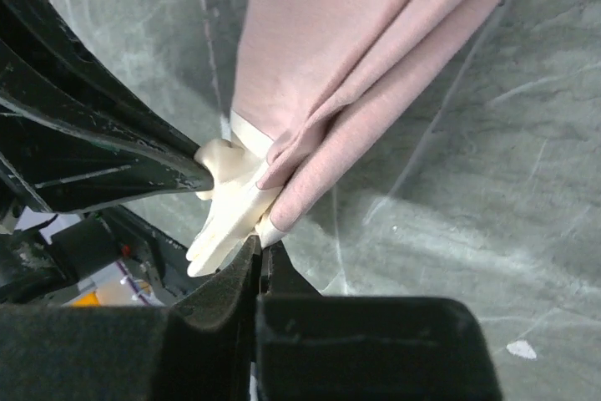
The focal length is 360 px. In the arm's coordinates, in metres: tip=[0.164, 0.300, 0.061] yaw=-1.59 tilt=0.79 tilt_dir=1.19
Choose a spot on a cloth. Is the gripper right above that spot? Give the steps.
Cloth: at (341, 58)
Spot straight below the gripper: (337, 196)
Gap right in the picture ≈ 0.009 m
Gap up in the picture ≈ 0.070 m
Picture right, in the arm's axes = (cos(yaw), sin(yaw)) = (cos(-1.59), sin(-1.59)) = (-0.019, -1.000)
Picture up, in the arm's axes = (-sin(yaw), cos(yaw)) = (1.000, -0.019)
Move = gap right · picture right + gap up · picture up = 0.009 · (-0.019, -1.000) + 0.070 · (1.000, -0.019) = (0.070, -0.010) m
Goal = tip + move = (0.164, 0.300) + (0.070, -0.010) = (0.234, 0.290) m
Length of the move = √(0.070² + (-0.010)²) = 0.071 m
Lined up (within 0.02 m)? 0.071 ≥ 0.02, so no
